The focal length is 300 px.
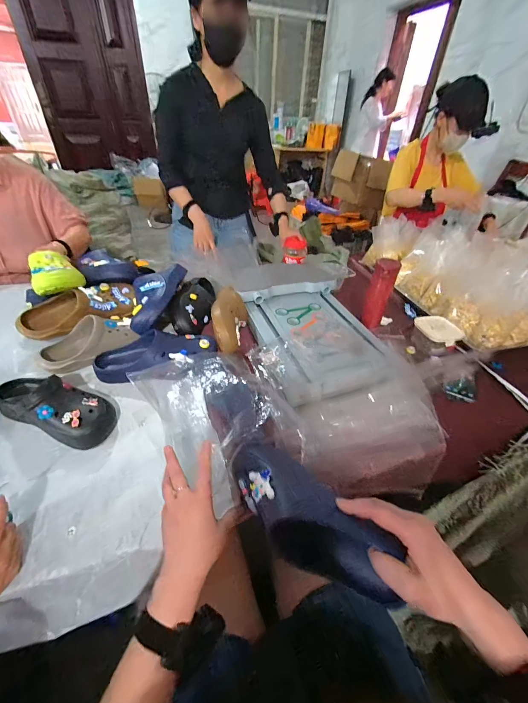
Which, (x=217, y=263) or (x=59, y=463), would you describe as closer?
(x=59, y=463)

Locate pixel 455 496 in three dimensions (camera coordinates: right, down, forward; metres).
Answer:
(0.547, 0.414, 0.843)

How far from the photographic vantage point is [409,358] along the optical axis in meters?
0.844

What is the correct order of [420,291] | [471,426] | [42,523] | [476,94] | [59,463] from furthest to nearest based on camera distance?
1. [476,94]
2. [420,291]
3. [471,426]
4. [59,463]
5. [42,523]

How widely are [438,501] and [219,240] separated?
1249 mm

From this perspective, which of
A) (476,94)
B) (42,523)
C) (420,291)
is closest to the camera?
(42,523)

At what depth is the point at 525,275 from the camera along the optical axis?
911 mm

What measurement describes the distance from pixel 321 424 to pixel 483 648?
1.256ft

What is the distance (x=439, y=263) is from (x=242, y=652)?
3.753 ft

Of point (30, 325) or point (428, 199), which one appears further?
point (428, 199)

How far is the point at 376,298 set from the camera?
88.1 cm

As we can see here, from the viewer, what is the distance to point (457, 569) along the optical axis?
0.297 meters

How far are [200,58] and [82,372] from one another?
1154mm

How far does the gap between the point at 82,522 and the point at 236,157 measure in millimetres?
1334

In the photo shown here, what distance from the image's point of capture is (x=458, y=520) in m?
0.839

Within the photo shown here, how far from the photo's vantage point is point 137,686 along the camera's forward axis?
0.987 ft

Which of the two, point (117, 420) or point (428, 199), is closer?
point (117, 420)

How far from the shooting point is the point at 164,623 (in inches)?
12.17

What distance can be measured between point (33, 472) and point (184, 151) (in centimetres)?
117.6

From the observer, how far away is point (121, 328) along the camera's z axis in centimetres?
78.0

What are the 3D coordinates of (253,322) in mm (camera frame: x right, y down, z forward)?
(-30, -84, 846)

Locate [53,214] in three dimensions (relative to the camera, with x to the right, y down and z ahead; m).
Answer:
(-0.798, -0.520, 1.121)

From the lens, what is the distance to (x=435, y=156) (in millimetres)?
1455
